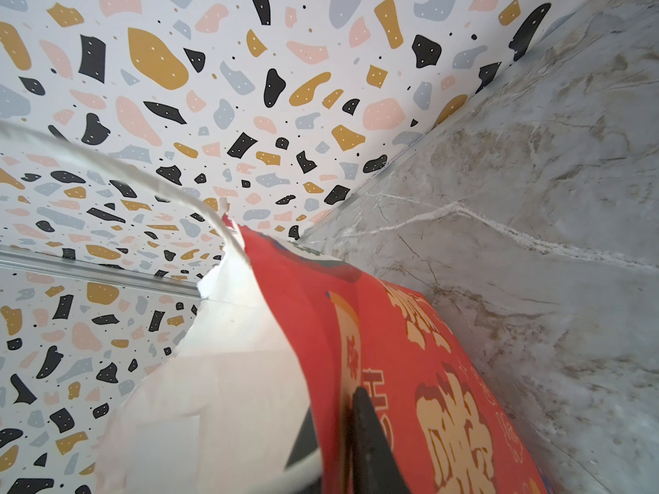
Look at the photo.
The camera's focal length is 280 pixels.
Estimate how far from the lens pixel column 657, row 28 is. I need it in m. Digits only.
0.22

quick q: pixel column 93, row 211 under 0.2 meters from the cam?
No.

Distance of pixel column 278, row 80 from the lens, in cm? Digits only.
36

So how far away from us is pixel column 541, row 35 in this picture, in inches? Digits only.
12

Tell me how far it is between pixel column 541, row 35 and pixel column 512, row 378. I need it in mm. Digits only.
365

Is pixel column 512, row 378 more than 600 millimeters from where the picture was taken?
No.

